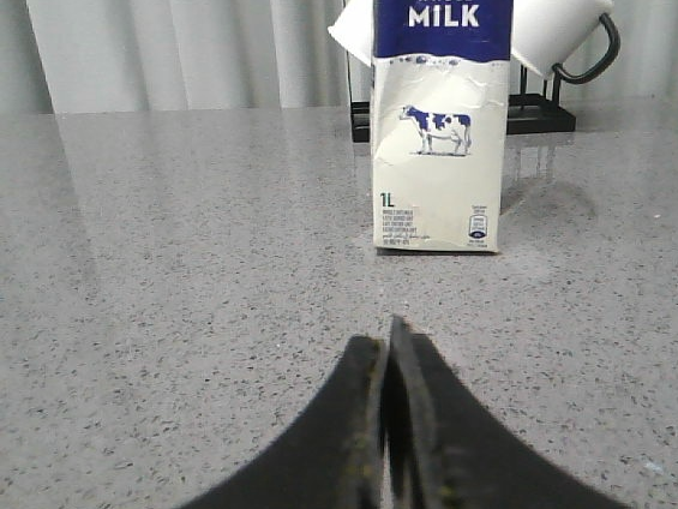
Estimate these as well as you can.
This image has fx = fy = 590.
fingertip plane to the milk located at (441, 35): 22 centimeters
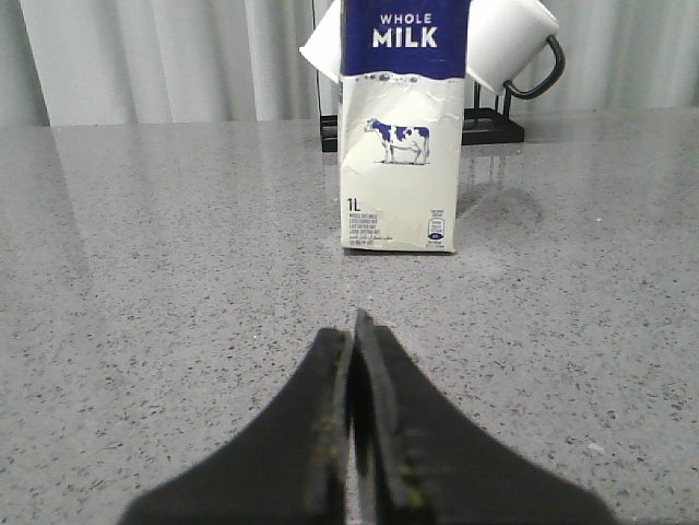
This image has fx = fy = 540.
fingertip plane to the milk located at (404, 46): 22 centimeters
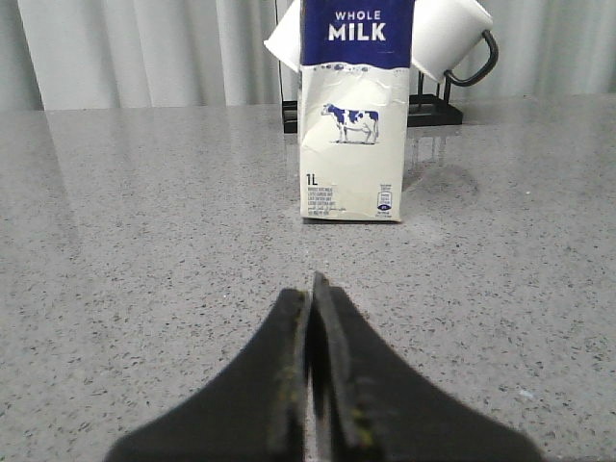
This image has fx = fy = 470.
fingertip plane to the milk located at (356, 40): 22 centimeters
